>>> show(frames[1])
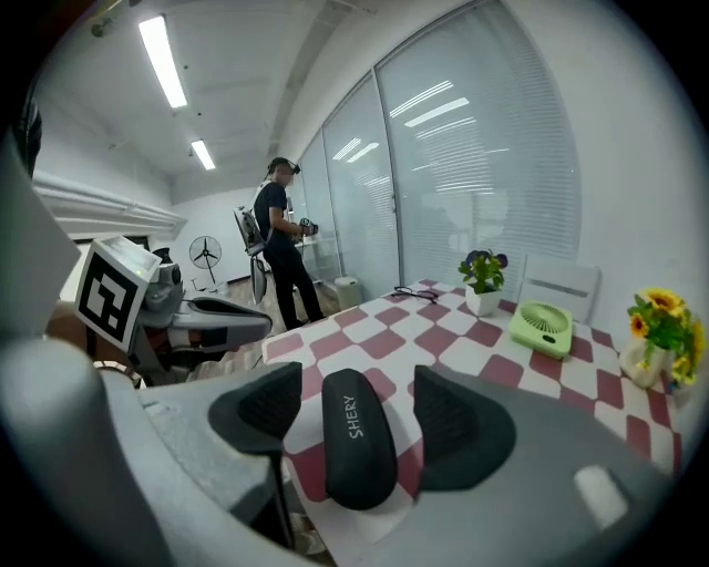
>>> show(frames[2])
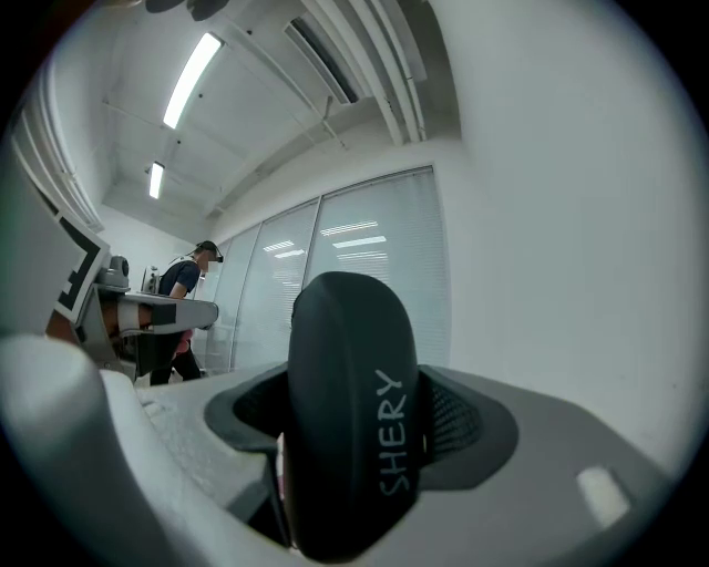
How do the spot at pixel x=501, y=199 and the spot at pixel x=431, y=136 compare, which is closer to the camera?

spot at pixel x=501, y=199

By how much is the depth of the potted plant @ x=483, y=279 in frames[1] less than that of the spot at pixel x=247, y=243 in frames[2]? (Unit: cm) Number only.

180.0

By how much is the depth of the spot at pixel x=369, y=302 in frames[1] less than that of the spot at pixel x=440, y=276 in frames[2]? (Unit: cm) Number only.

38.0

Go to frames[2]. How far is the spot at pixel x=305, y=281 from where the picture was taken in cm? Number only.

133.6

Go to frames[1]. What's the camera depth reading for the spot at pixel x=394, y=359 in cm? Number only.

27.2

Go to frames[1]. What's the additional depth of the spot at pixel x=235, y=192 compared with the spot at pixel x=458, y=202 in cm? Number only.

258.3

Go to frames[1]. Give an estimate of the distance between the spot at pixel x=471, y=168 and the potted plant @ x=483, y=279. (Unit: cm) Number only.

73.9

